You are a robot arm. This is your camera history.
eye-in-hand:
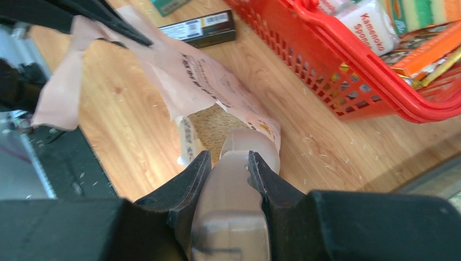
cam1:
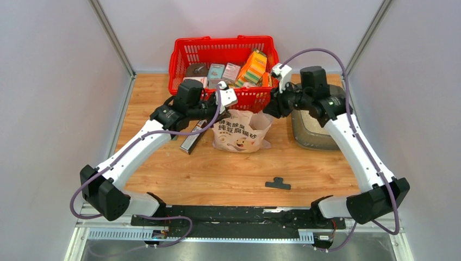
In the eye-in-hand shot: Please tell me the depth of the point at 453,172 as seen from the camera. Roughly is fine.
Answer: approx. 301 millimetres
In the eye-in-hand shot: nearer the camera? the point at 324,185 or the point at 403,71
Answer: the point at 403,71
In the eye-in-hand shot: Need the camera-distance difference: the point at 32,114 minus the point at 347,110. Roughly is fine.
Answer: approx. 168 millimetres
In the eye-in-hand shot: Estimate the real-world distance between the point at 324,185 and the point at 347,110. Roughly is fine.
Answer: approx. 137 millimetres
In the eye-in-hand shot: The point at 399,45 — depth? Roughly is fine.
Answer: approx. 293 millimetres
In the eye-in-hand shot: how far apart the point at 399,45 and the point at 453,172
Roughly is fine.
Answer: approx. 179 millimetres
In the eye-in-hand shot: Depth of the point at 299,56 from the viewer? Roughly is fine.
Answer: approx. 337 millimetres
